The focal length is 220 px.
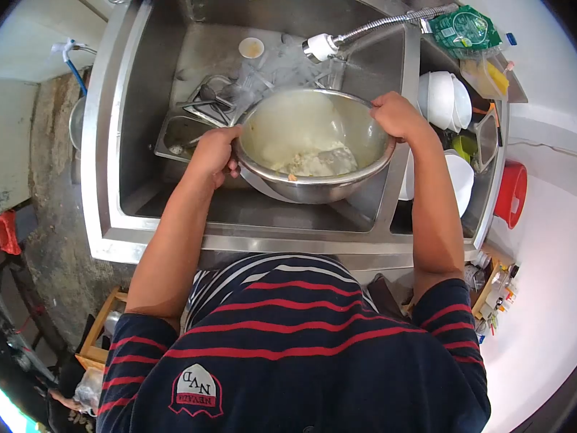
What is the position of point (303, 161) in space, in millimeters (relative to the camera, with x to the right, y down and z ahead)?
(31, -112, 444)

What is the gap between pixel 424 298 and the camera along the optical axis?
289 millimetres

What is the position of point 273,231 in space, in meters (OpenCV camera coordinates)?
(-0.027, 0.026, 0.393)

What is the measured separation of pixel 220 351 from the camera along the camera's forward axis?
0.171 meters

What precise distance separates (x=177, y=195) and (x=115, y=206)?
14.7 cm

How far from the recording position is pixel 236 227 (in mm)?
375

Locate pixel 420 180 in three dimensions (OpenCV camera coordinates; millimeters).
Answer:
(195, -55, 284)

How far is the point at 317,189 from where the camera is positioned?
1.293 ft

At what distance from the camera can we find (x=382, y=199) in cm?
44.1

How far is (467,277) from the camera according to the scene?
1425mm

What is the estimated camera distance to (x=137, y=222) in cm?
32.0

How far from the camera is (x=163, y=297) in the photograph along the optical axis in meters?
0.256

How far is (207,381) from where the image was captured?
0.141 m
